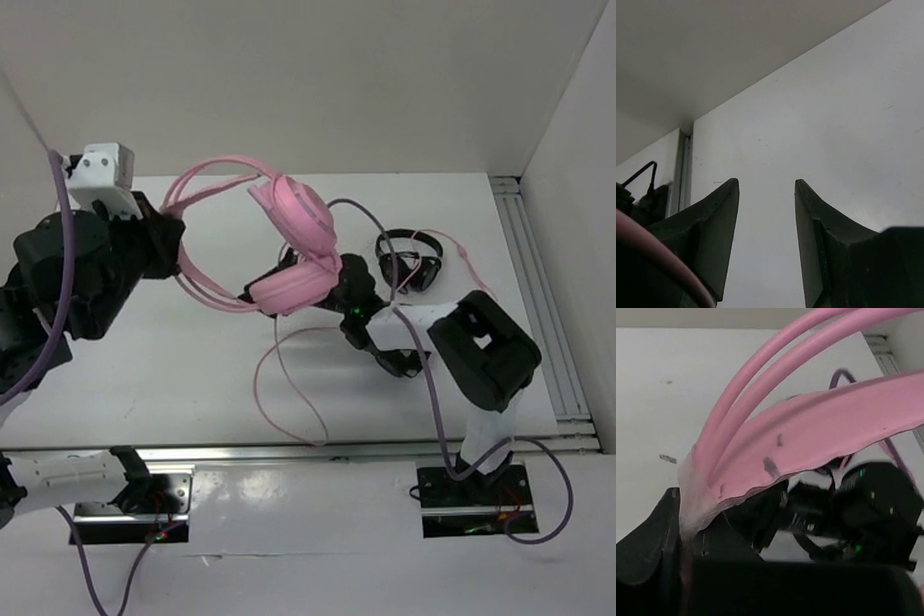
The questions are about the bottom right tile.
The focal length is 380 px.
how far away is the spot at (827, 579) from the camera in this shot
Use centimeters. 3.5 cm
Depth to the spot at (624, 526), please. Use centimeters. 56.5 cm
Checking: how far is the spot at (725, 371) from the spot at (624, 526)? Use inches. 15.2 in
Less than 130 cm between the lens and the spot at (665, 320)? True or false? true
